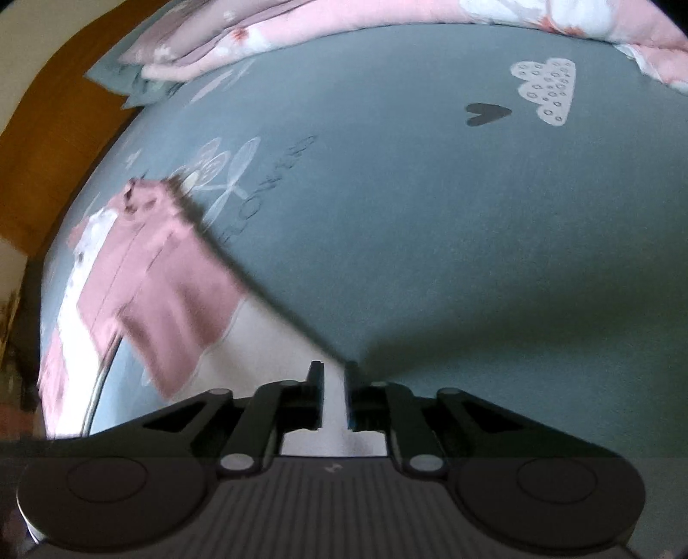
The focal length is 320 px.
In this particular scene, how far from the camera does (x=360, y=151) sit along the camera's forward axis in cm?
25.2

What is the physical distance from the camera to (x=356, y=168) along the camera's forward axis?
24.5 cm

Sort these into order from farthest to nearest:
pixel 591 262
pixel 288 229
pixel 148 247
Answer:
pixel 148 247
pixel 288 229
pixel 591 262

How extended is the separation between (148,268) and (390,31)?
1.580 feet

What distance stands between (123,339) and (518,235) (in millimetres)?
421

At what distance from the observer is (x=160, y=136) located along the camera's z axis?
0.657 m

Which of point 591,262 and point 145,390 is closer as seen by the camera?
point 591,262

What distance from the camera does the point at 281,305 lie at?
0.222 metres

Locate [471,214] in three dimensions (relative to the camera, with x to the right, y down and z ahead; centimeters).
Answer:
(8.3, -5.2, 18.1)

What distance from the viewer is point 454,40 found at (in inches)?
10.71

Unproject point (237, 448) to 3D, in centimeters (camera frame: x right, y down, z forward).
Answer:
(-2.2, 3.3, 6.2)

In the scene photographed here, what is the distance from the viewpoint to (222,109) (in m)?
0.496

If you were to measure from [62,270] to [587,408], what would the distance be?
43.07 inches

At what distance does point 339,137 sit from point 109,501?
0.308 metres

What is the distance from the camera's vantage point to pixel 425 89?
25.3 cm

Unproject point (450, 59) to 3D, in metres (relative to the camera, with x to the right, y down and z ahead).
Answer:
(0.122, -0.258, 0.258)

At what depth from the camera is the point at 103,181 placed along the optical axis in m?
0.847

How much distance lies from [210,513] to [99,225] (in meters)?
0.811

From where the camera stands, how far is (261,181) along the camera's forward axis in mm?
307

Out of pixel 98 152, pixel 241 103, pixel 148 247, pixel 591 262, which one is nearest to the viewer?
pixel 591 262

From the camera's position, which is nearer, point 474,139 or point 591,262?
point 591,262

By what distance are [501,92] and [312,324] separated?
0.253 m

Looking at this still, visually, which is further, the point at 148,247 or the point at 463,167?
the point at 148,247
